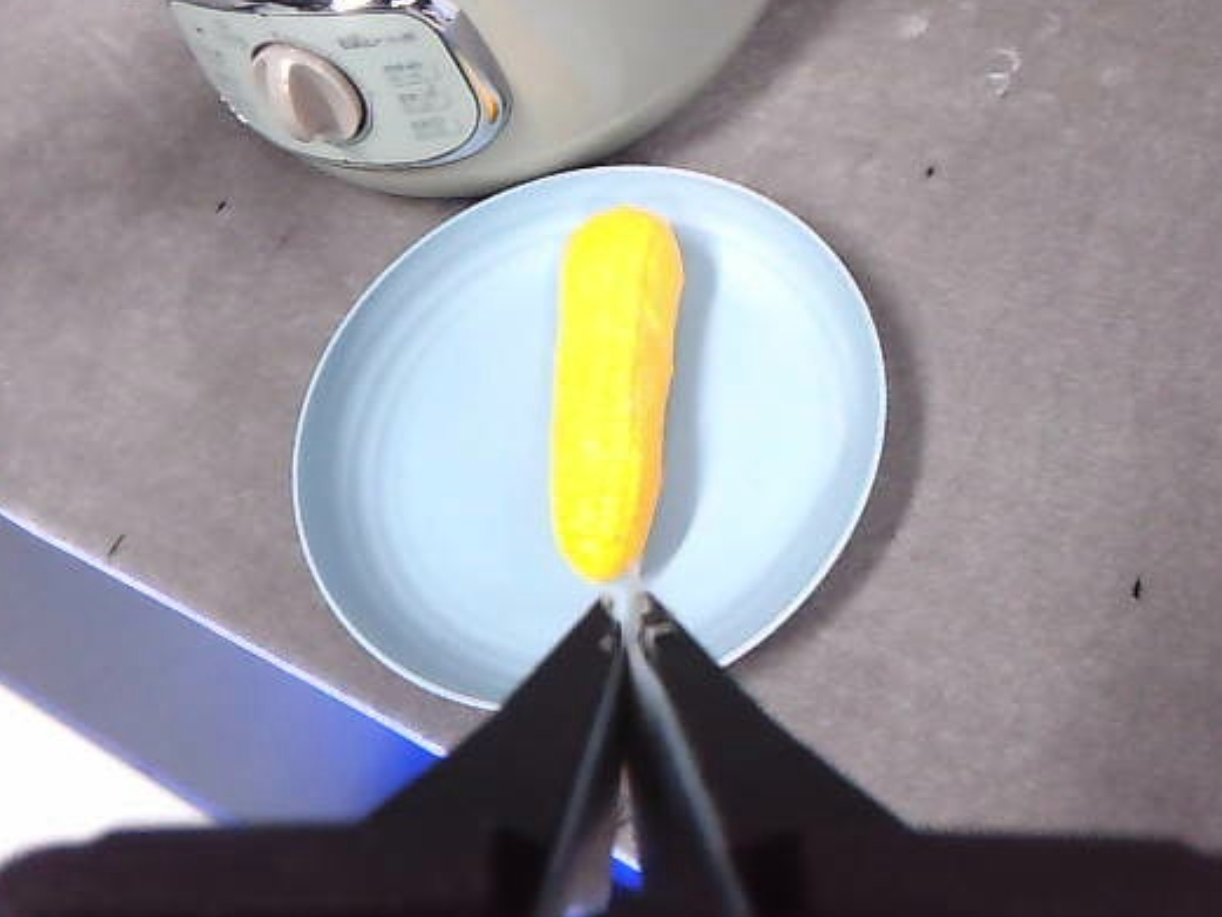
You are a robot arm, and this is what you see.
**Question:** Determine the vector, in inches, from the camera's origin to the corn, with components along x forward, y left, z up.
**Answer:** (14.0, 0.1, 2.1)

